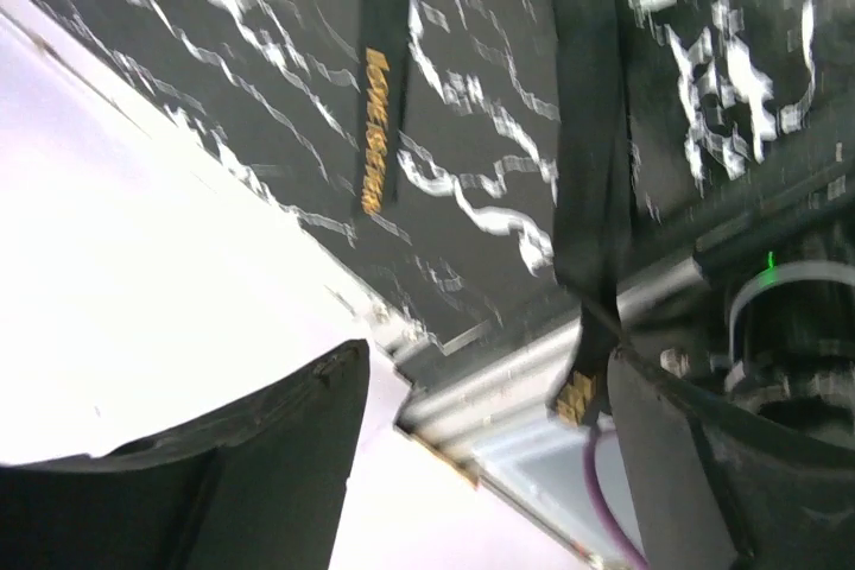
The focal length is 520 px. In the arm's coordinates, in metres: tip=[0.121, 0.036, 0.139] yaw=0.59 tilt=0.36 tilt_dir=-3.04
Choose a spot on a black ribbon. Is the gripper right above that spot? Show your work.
Black ribbon: at (382, 76)
Where the gripper would land: (573, 164)
Offset right in the image ≈ -0.096 m
Offset up in the image ≈ 0.028 m
Image right, in the arm's axes = (cos(yaw), sin(yaw)) = (cos(0.59), sin(0.59)) = (0.831, 0.556)
Image up, in the arm's axes = (-sin(yaw), cos(yaw)) = (-0.556, 0.831)
Move = offset right * image right + offset up * image up = -0.096 * (0.831, 0.556) + 0.028 * (-0.556, 0.831) = (-0.095, -0.030) m
Target = tip + move = (0.121, 0.036) + (-0.095, -0.030) = (0.026, 0.006) m
Distance to move = sqrt((-0.095)^2 + (-0.030)^2) = 0.100 m
Lined up (within 0.02 m)? 0.100 >= 0.02, so no
